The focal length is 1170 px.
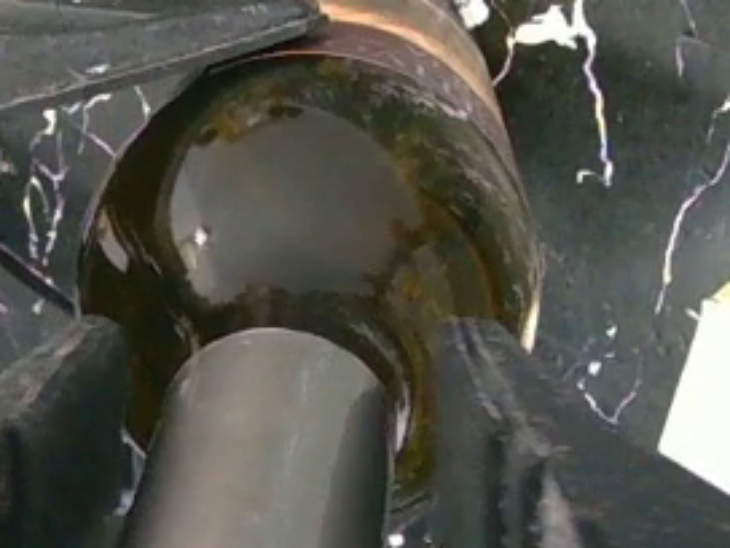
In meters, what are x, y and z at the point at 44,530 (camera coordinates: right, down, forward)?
(-0.030, 0.024, 0.111)

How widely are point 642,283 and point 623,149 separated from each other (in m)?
0.039

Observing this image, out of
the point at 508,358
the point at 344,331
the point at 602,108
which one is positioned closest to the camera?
the point at 508,358

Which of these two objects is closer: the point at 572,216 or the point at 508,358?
the point at 508,358

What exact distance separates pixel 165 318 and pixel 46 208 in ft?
1.099

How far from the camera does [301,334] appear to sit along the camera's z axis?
0.145 metres

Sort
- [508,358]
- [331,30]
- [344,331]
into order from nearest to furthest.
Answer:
[508,358], [344,331], [331,30]

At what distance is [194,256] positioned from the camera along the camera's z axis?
0.533 feet

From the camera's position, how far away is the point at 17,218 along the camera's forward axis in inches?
19.43

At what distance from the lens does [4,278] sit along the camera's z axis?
1.673ft

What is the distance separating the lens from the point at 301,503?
0.380ft

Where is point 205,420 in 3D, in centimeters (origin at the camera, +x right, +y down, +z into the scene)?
(-1.7, 1.6, 12.8)

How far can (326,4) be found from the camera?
0.214 metres

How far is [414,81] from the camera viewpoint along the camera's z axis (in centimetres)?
18.5

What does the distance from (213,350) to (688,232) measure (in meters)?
0.214

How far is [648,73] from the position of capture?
0.320m

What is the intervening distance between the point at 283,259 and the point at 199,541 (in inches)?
2.15

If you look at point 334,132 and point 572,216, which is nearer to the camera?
point 334,132

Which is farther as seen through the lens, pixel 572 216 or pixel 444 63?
pixel 572 216

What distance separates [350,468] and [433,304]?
43mm

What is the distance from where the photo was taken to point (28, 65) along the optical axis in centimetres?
16.2

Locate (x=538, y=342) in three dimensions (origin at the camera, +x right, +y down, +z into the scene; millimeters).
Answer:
(53, 21, 361)
